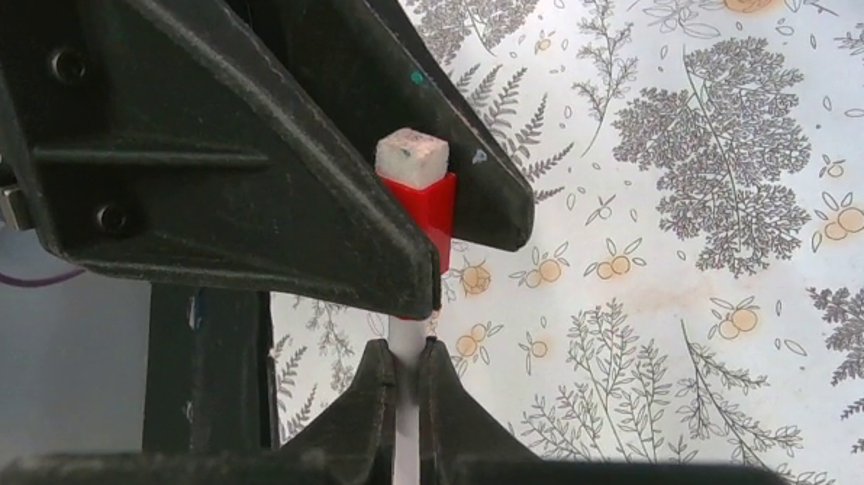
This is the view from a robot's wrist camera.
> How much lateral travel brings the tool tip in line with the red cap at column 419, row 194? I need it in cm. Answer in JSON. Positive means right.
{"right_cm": 0.2}
